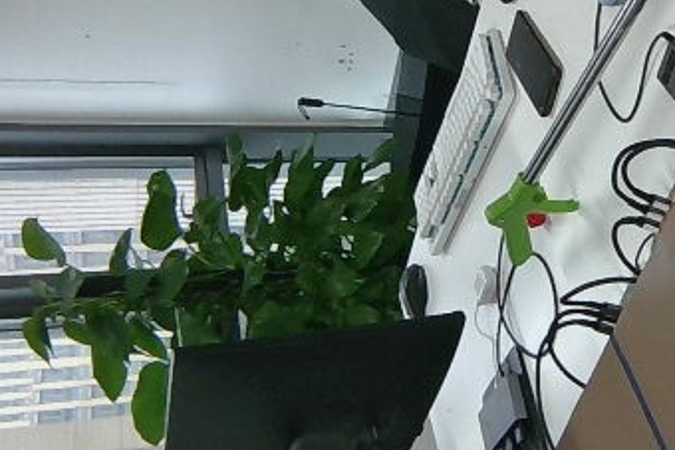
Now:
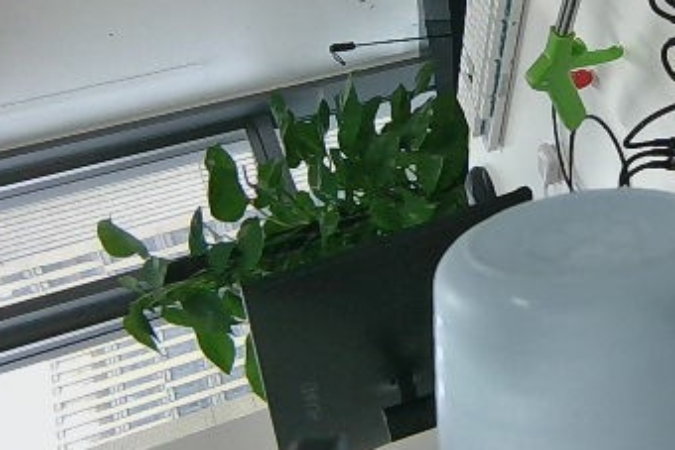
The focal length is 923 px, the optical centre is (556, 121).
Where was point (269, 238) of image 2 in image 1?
[191, 275]
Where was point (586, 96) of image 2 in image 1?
[536, 235]
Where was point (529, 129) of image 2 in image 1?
[474, 247]
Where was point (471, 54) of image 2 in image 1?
[438, 162]
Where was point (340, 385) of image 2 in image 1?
out of view
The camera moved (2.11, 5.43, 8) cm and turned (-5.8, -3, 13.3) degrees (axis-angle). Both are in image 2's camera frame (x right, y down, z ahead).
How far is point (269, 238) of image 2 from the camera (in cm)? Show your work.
In image 1: (191, 275)
Lens distortion: small
Without the rotation = (191, 275) rotated by (5.8, 3, -13.3) degrees = (283, 250)
Disparity in x = 283 - 269 = 14 px
Pixels from centre = 283 - 556 = -273 px
Depth = (focal length * move right - pixels from centre * move ahead) / disparity = (923 * 2.11 - (-273) * 8) / 14 = (1947.53 - (-2184)) / 14 = 4131.53 / 14 = 295.1 cm
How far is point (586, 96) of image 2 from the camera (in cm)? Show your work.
In image 1: (536, 235)
Lens distortion: small
Without the rotation = (536, 235) rotated by (5.8, 3, -13.3) degrees = (600, 138)
Disparity in y = 138 - 96 = 42 px
Pixels from centre = 138 - 121 = 17 px
Depth = (focal length * move down - pixels from centre * move ahead) / disparity = (923 * 5.43 - 17 * 8) / 42 = (5011.89 - 136) / 42 = 4875.89 / 42 = 116.1 cm
